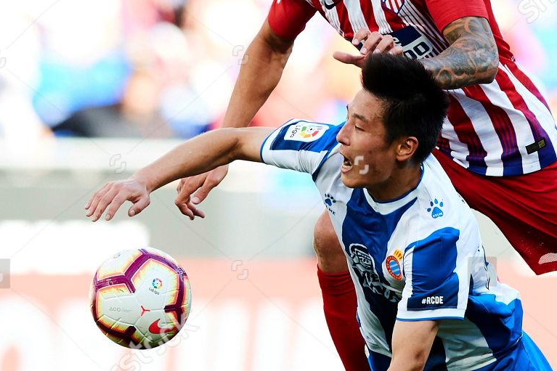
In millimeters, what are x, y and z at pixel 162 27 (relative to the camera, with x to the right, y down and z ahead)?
(-921, -1256, 19517)

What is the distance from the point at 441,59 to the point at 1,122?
10.9m

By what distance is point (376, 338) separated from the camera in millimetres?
8389

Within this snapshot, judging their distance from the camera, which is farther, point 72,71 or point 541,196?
point 72,71

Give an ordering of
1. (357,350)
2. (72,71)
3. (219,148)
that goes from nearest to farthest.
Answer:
1. (219,148)
2. (357,350)
3. (72,71)

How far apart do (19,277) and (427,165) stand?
27.2 feet

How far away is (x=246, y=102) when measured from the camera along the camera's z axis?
32.8 feet

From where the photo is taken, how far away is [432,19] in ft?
28.6

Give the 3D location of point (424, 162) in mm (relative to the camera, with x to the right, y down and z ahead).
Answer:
(467, -74, 7855)

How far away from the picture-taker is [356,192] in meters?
7.86

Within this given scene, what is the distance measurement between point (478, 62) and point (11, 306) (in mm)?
8191

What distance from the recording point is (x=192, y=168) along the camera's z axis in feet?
26.7

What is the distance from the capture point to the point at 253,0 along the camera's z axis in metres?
20.0

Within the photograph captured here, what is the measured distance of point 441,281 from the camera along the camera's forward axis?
7.31 m

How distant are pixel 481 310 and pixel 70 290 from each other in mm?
8145

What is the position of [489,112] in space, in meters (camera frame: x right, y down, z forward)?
(0.78, -0.27, 9.02)

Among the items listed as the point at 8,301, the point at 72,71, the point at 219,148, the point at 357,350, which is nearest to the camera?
the point at 219,148

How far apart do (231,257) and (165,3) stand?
4.02 meters

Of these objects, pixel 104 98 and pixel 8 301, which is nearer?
pixel 8 301

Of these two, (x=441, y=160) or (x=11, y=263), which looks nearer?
(x=441, y=160)

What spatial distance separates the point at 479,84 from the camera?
8689 millimetres

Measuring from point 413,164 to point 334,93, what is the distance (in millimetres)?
11859

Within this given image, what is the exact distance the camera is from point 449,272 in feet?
24.1
